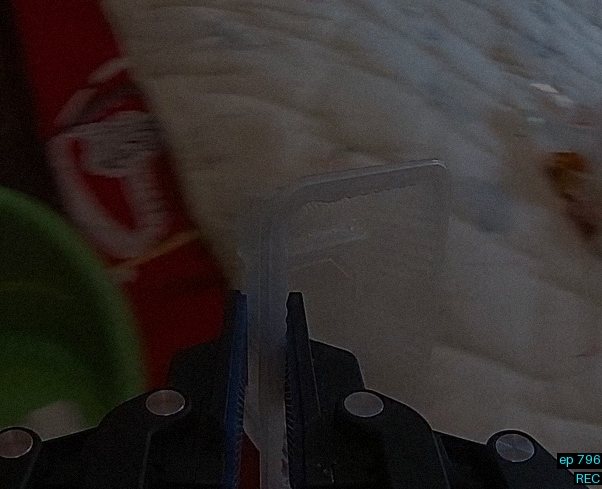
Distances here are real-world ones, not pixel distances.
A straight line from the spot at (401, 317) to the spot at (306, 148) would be 12.3 cm long.
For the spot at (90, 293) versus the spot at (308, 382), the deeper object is the spot at (90, 293).
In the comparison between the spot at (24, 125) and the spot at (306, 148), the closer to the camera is the spot at (306, 148).
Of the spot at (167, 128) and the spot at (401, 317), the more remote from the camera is the spot at (167, 128).
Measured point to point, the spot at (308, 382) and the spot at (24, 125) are 97.9 cm apart.
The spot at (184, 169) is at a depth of 27.4 cm.
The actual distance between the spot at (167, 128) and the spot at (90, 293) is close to 11.4 cm.
